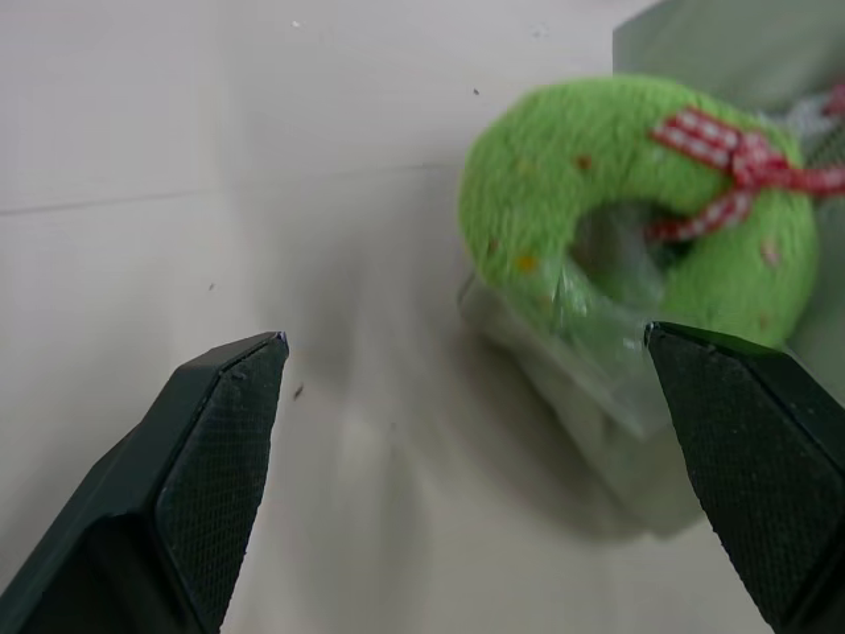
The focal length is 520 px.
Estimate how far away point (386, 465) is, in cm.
14.4
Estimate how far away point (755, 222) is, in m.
0.117
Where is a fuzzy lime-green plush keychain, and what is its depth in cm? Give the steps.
Position in the image: (582, 145)
Edges: (462, 184), (814, 222)
Span in pixels = √((814 − 462)² + (222 − 184)²) = 354 px
Actual span ≈ 8.0 cm
Distance from the camera = focal length × actual span ÷ span in pixels = 520 × 8.0 ÷ 354 = 11.8 cm
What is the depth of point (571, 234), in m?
0.123
